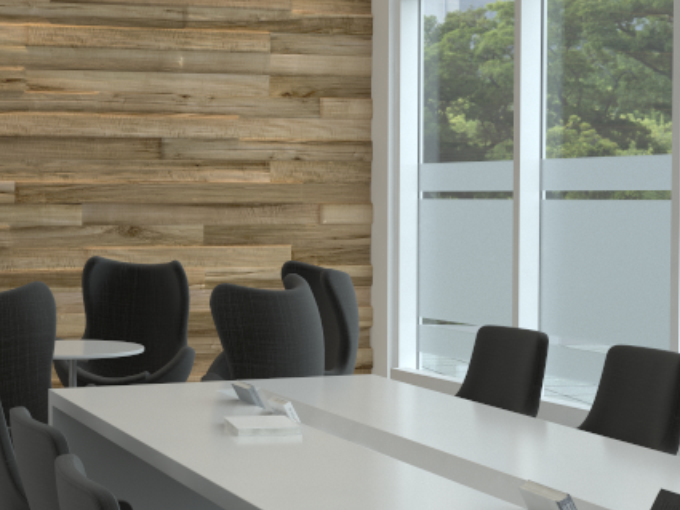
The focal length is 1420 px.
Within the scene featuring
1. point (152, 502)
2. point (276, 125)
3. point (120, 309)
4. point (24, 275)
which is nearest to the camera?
point (152, 502)

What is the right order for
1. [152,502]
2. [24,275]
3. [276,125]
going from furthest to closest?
[276,125]
[24,275]
[152,502]

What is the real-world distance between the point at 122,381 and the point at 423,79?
4.04 m

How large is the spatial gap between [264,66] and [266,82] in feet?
0.41

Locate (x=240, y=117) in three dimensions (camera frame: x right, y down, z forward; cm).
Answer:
(-78, -108, 1114)

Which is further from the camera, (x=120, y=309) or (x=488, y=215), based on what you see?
(x=488, y=215)

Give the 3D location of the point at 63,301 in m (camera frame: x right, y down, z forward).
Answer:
(-2.10, 0.35, 10.62)

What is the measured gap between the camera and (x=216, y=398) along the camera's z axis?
5.64 meters

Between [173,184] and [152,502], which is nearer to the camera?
[152,502]

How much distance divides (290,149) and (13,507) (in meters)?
7.25

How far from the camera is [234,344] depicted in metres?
6.67

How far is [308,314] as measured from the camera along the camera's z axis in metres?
6.88

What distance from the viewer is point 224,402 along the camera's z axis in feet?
18.2

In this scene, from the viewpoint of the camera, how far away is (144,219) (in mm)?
10870

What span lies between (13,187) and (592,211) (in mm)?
4187

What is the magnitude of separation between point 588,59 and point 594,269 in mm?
1384

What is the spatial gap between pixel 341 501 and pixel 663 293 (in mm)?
5588

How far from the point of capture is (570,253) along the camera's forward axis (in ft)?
32.1

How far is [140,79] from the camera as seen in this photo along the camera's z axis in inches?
425

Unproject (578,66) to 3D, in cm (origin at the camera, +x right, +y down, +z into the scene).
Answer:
(158, -126, 968)

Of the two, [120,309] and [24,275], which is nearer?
[120,309]

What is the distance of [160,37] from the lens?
10816mm

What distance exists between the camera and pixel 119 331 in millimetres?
9264
